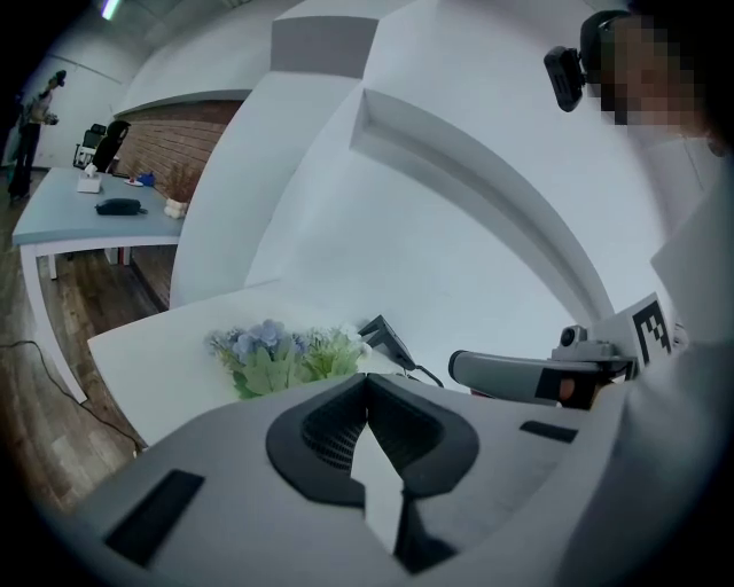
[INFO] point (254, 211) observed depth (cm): 41.1
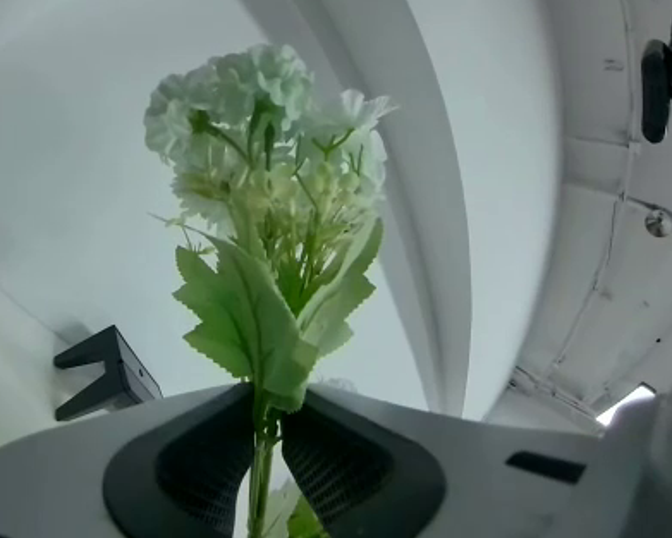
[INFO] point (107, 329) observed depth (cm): 26.7
